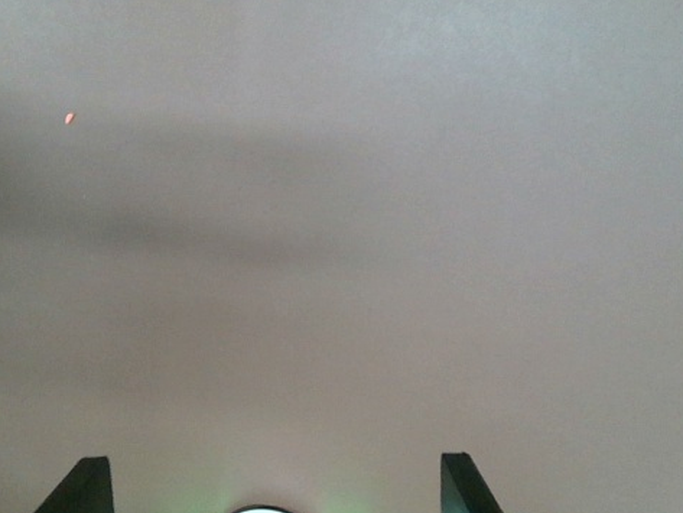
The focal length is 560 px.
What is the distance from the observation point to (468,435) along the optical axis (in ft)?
2.308

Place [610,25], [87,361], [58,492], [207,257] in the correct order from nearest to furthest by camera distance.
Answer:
[58,492]
[610,25]
[207,257]
[87,361]

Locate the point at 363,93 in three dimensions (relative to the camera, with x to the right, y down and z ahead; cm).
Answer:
(2.2, -16.9, 58.2)

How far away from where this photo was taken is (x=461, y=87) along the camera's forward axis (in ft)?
1.892

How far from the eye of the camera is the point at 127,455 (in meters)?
0.738

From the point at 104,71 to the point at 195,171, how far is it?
0.141 metres

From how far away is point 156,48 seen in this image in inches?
22.62

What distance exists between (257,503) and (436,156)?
1.691ft

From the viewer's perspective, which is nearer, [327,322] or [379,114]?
[379,114]

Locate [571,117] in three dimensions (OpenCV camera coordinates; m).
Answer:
(0.234, -0.142, 0.582)

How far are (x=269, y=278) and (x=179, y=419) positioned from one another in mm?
235

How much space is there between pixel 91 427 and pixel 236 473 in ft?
0.665

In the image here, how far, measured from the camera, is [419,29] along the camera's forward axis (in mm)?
561

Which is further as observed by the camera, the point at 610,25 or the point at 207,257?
the point at 207,257

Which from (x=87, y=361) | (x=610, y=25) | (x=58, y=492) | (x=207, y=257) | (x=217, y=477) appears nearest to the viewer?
(x=58, y=492)

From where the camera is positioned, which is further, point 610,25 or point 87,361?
point 87,361

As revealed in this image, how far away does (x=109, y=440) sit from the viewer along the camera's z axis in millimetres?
731

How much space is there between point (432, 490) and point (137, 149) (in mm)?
560

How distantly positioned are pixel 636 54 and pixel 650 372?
35.7 centimetres

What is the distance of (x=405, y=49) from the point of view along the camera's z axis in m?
0.567

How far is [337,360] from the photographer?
0.679 m

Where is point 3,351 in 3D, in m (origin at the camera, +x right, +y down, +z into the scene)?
(-0.437, 0.123, 0.697)

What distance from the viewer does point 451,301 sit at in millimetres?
649
